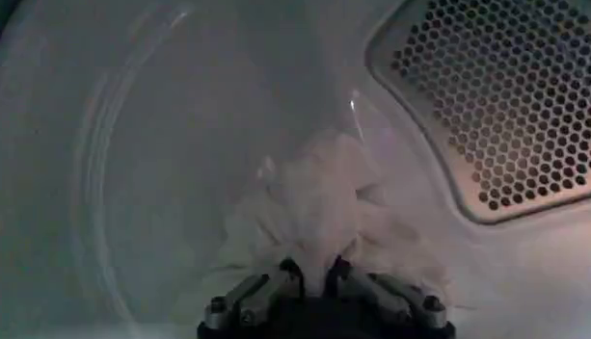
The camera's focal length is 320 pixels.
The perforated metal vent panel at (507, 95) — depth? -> ~14.7 cm.
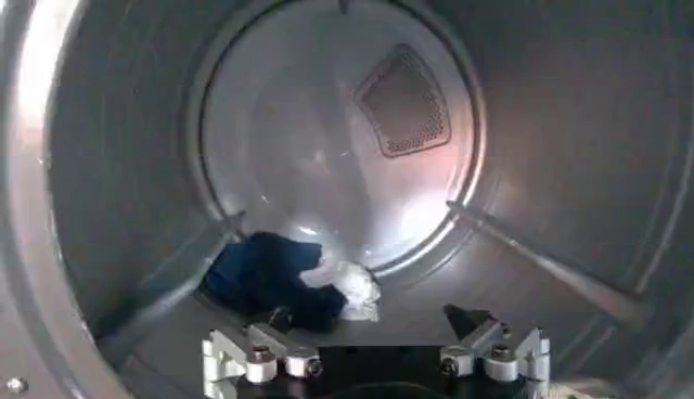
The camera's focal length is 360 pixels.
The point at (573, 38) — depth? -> ~3.9 cm.
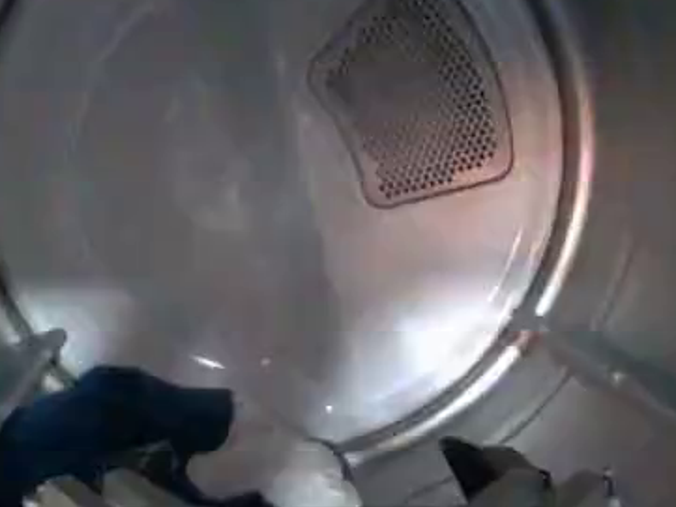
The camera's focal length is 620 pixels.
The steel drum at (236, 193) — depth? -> ~5.0 cm.
